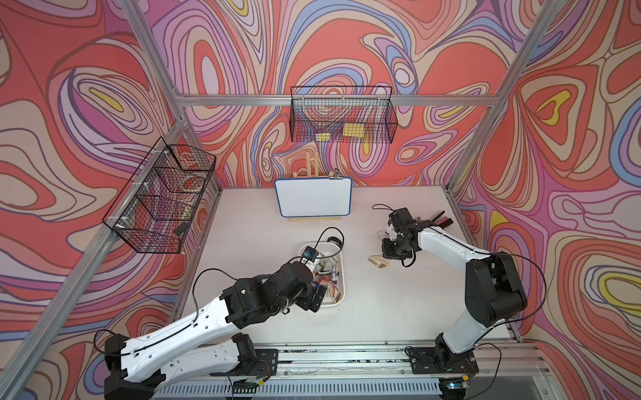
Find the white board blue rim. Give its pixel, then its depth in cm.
(304, 196), 98.5 cm
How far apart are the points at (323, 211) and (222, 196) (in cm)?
53.0
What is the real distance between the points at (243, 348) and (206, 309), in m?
0.272
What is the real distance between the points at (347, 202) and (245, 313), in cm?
64.7
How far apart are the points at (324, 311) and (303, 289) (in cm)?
39.6
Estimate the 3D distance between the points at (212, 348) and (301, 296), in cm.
27.6
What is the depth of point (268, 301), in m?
0.504
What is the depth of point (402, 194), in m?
1.238
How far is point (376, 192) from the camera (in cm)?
121.3
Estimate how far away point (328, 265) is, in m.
0.948
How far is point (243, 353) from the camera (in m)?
0.641
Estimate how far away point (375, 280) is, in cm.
92.0
